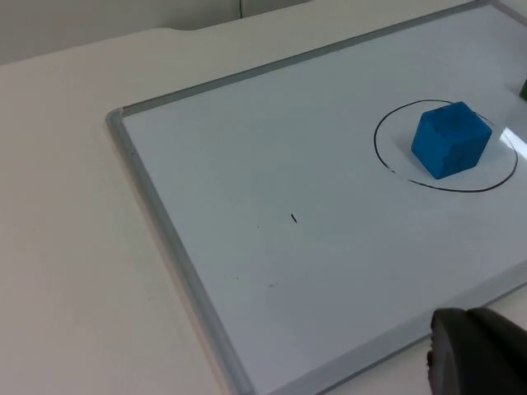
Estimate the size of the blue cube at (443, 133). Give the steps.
True size ≈ 7.6 cm
Edge pixels: (423, 113), (474, 165)
Apparent size = √((474 − 423)² + (165 − 113)²) = 73 px
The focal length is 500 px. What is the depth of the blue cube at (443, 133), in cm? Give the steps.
Distance from the camera = focal length × true size / apparent size = 500 × 7.6 / 73 = 52.1 cm
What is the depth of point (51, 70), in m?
0.657
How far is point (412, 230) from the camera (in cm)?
47.5
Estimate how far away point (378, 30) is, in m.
0.705
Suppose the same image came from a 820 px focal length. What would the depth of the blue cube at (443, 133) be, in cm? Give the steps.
Distance from the camera = focal length × true size / apparent size = 820 × 7.6 / 73 = 85.4 cm
